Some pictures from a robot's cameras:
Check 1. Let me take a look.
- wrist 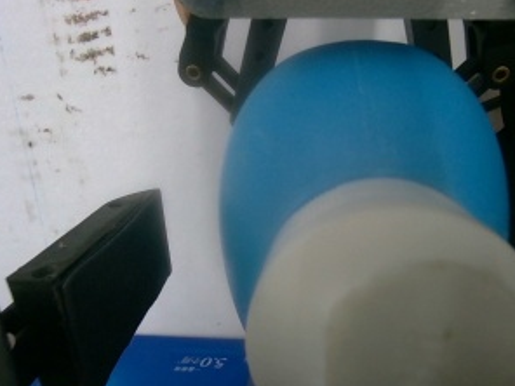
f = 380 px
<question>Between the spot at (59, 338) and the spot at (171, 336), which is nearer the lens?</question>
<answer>The spot at (59, 338).</answer>
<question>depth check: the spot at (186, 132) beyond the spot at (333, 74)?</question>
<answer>Yes.</answer>
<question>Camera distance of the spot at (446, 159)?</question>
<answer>6.9 cm.</answer>
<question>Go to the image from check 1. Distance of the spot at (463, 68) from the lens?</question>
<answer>10.8 cm.</answer>
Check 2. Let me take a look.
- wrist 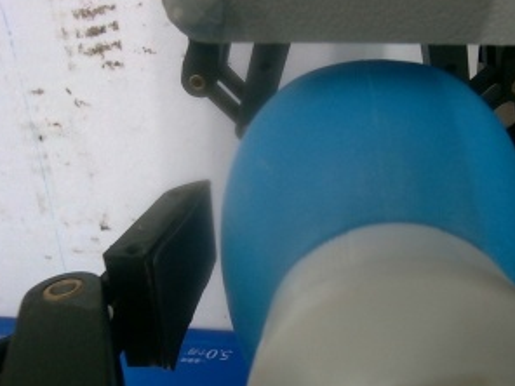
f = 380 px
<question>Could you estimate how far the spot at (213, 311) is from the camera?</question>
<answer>29.8 cm.</answer>
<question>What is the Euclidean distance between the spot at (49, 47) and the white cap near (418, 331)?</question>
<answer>29.4 cm.</answer>
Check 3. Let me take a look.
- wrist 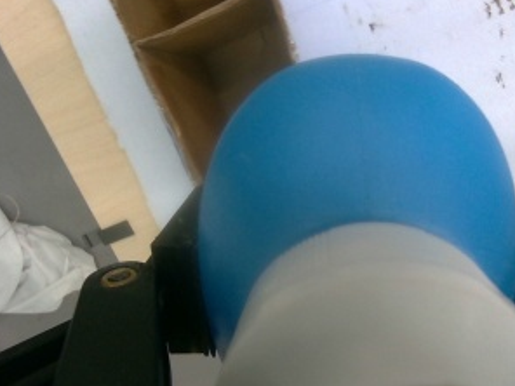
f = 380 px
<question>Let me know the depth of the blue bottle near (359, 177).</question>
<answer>7.4 cm.</answer>
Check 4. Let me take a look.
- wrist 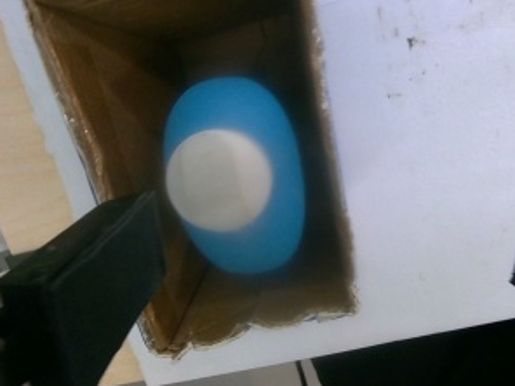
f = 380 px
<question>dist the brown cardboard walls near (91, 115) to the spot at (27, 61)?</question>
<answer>21.4 cm.</answer>
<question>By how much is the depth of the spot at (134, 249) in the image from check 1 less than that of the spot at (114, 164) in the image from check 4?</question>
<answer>8.5 cm.</answer>
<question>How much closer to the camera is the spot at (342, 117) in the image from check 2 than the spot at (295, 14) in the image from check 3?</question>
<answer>31.4 cm.</answer>
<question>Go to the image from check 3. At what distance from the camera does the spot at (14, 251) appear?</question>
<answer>125.8 cm.</answer>
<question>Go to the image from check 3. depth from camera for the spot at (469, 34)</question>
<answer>36.3 cm.</answer>
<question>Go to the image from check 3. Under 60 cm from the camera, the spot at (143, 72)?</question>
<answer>Yes.</answer>
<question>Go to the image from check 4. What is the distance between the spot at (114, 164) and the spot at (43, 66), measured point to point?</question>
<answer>20.8 cm.</answer>
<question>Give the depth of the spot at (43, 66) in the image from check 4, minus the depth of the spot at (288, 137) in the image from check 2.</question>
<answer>25.0 cm.</answer>
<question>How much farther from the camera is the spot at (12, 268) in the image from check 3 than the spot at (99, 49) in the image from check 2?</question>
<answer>100.8 cm.</answer>
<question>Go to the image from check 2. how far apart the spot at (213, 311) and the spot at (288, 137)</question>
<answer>25.0 cm.</answer>
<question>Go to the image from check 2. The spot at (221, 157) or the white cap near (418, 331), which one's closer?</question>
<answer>The white cap near (418, 331).</answer>
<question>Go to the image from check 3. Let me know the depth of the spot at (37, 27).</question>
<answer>44.4 cm.</answer>
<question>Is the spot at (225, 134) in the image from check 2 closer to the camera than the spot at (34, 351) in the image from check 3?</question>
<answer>No.</answer>
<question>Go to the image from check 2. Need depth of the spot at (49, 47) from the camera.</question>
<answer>26.5 cm.</answer>
